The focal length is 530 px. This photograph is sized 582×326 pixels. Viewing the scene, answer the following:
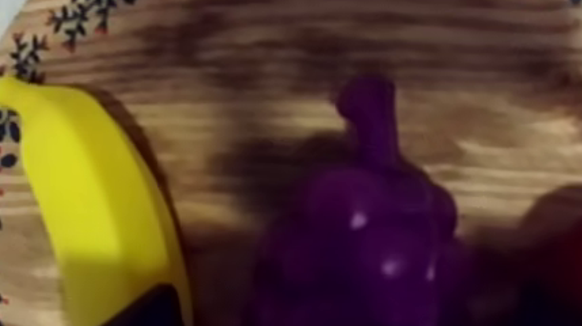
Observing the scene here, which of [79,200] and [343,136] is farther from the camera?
[343,136]

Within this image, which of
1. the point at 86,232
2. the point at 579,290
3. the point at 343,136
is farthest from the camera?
the point at 343,136

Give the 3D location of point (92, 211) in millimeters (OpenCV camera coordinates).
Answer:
(-52, 12, 130)

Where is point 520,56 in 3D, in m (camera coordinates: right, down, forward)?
(0.065, -0.032, 0.140)

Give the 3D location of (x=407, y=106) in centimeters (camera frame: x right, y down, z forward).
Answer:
(3.3, -1.6, 14.9)

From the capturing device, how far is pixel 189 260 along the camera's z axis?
0.163 m

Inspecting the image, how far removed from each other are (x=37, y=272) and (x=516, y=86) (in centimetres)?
16.9

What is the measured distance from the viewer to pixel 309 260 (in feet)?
0.339

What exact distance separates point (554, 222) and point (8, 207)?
7.14 inches

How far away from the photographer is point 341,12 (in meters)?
0.150

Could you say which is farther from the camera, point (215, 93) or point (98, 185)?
point (215, 93)

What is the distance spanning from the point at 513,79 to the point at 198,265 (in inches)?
4.36

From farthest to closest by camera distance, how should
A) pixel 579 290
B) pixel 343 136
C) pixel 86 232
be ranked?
pixel 343 136, pixel 86 232, pixel 579 290

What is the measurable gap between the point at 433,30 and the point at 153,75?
0.281ft

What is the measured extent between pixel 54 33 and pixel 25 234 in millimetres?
69

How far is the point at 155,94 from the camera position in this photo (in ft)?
0.528

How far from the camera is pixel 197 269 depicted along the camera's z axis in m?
0.163

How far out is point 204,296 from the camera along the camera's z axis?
16.3 cm

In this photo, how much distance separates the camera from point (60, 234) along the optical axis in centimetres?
13.2

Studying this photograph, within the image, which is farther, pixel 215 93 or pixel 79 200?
pixel 215 93

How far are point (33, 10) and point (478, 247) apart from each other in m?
0.165

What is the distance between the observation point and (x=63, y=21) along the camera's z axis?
0.528 ft

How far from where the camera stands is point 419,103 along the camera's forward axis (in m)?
0.149
